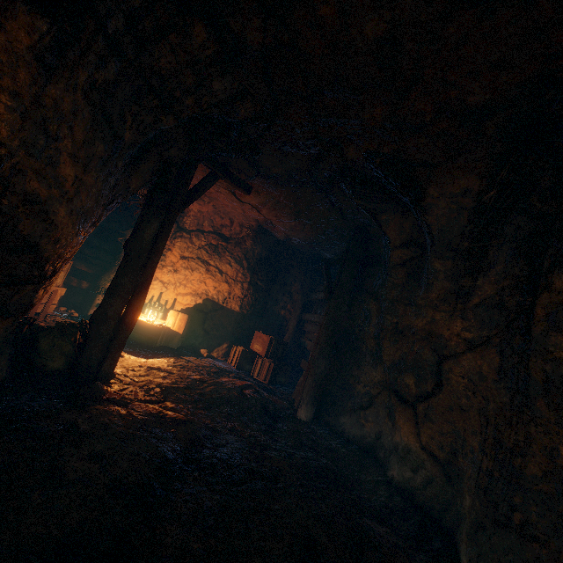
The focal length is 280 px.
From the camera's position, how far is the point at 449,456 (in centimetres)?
369

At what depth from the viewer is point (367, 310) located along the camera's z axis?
6.40m

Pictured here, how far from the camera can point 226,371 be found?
24.5 feet

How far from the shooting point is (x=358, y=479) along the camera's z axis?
13.9 feet

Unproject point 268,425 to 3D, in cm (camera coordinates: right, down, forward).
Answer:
(-24, 266, 521)

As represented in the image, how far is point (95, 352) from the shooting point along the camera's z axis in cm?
420

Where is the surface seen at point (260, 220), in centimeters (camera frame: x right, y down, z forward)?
(-64, -189, 872)

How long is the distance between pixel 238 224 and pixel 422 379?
23.6 ft

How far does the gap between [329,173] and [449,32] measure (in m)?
2.72

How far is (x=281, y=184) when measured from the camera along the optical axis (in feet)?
19.5

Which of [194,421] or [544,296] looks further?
[194,421]

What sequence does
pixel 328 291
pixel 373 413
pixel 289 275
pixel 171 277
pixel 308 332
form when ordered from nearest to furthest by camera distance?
1. pixel 373 413
2. pixel 328 291
3. pixel 308 332
4. pixel 171 277
5. pixel 289 275

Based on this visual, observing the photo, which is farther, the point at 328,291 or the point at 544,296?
the point at 328,291

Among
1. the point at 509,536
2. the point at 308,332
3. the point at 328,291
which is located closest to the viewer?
the point at 509,536

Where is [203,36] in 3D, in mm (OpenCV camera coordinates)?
(-866, -2725, 3131)

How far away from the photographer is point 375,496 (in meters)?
3.84

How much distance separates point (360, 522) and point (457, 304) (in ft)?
9.51

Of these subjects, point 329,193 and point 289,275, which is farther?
point 289,275

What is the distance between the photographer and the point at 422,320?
425cm

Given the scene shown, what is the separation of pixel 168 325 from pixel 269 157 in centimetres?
590

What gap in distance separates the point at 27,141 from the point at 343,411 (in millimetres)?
6429

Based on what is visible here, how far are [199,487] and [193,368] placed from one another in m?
4.08

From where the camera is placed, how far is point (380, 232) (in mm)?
6426
